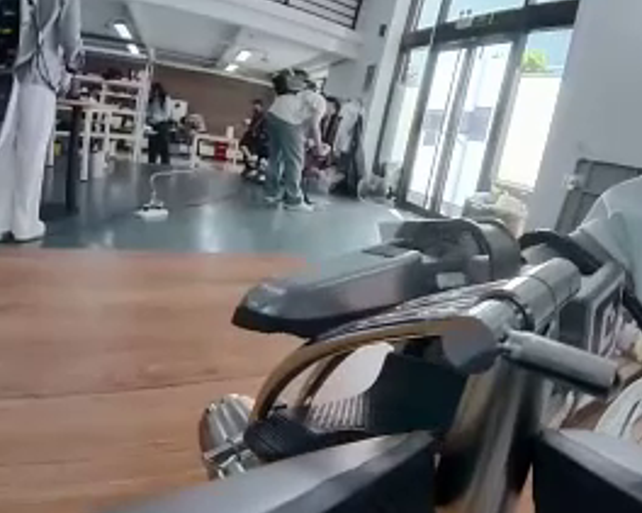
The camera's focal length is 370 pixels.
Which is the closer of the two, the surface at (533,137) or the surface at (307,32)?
the surface at (533,137)

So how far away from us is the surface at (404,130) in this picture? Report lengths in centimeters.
about 536 centimetres

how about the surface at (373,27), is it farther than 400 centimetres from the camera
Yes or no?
yes

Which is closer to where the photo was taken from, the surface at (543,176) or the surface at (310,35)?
the surface at (543,176)

